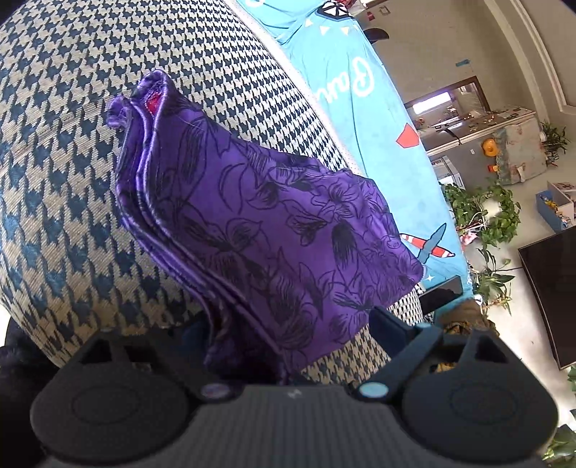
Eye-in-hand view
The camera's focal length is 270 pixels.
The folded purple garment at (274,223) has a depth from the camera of 27.2 cm.
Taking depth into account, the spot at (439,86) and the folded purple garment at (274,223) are 454.1 cm apart.
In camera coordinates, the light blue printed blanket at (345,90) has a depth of 47.6 cm.
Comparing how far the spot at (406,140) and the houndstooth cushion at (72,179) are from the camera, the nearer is the houndstooth cushion at (72,179).
